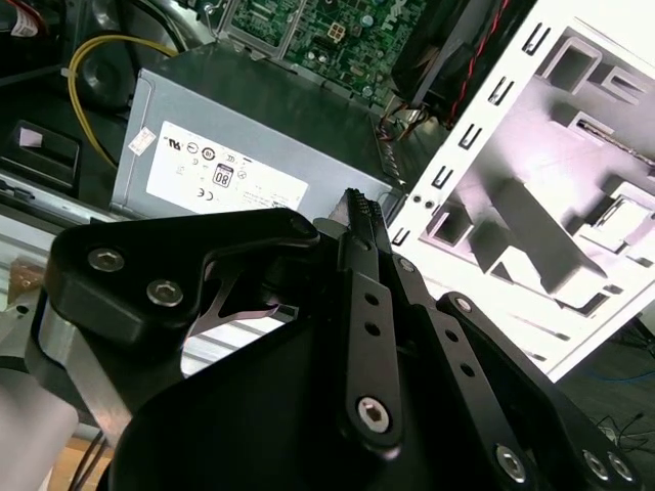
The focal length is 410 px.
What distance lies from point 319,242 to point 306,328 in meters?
0.042

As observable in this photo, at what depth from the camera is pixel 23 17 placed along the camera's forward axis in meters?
0.252

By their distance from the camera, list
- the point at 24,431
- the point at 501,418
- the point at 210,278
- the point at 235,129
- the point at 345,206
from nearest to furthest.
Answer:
the point at 501,418 < the point at 210,278 < the point at 345,206 < the point at 235,129 < the point at 24,431

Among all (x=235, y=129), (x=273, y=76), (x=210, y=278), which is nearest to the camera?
(x=210, y=278)

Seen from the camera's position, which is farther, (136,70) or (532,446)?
(136,70)

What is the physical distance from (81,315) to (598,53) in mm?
342

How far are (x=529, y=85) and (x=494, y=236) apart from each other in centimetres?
13.5

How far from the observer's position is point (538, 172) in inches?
14.34

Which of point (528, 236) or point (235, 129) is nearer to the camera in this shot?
point (235, 129)

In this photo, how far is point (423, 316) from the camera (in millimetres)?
98

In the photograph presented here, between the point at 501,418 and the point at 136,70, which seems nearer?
the point at 501,418

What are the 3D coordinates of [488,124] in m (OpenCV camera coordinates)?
(0.072, -0.053, 0.178)

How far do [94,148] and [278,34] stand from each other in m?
0.156

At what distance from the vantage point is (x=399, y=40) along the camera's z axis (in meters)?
0.302

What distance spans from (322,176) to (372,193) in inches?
1.08

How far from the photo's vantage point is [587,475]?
2.83 inches

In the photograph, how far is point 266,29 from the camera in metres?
0.301

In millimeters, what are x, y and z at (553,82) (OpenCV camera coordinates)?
(176, -125, 311)

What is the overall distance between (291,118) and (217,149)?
0.047 metres

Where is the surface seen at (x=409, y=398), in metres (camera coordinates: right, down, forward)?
(0.017, 0.031, 0.081)

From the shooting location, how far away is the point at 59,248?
7.3cm

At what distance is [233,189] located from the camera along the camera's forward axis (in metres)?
0.215

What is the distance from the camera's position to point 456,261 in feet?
1.400
